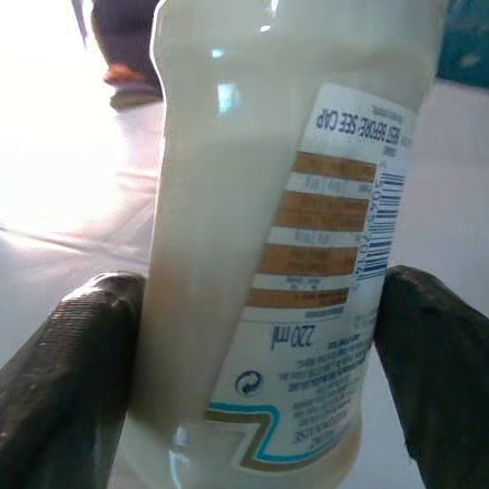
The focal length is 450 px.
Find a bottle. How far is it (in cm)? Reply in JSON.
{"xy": [295, 95], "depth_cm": 7.1}
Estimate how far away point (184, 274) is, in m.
0.08
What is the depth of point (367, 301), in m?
0.08
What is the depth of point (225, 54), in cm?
7.2
